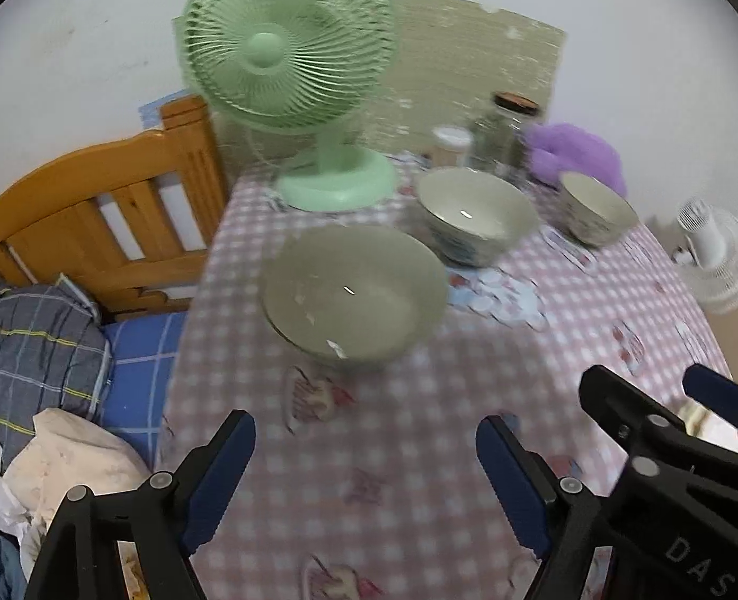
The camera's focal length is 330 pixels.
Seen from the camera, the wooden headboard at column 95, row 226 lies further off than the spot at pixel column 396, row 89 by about 7.2 centimetres.
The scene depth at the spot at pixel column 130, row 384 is 52.8 centimetres.
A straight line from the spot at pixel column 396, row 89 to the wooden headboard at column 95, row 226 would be 64.1 centimetres long.
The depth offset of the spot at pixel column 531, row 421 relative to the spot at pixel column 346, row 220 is -15.2 centimetres.
